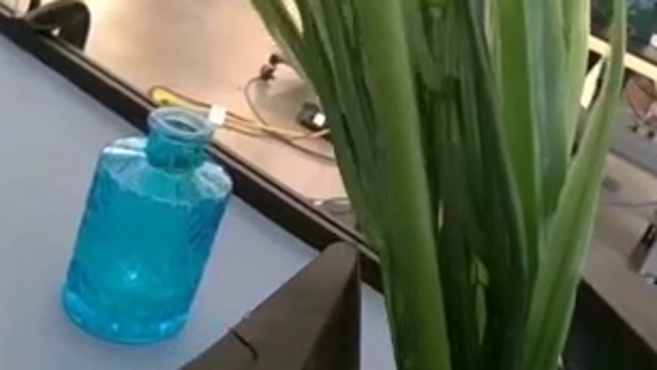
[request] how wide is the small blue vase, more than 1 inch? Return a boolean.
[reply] true
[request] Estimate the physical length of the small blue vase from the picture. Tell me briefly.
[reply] Estimated 4.6 inches.
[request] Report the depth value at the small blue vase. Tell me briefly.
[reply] Roughly 12.4 inches.
